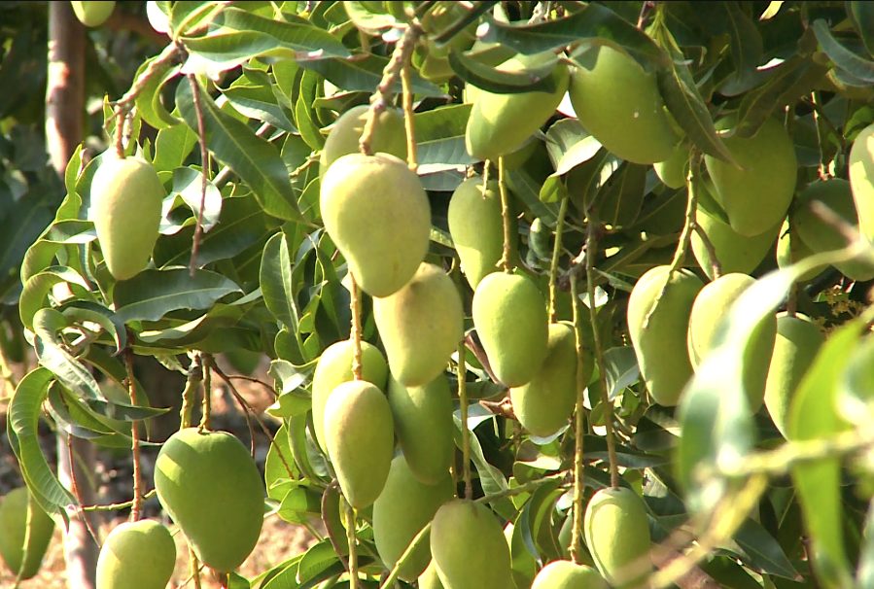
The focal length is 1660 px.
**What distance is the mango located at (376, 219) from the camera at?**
1.08 m

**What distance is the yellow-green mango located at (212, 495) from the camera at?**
1.43 m

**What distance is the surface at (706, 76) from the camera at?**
1.30 m

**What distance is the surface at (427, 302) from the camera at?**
1.16 m

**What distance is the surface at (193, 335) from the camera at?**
1.56 m

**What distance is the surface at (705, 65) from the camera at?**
1.32 m

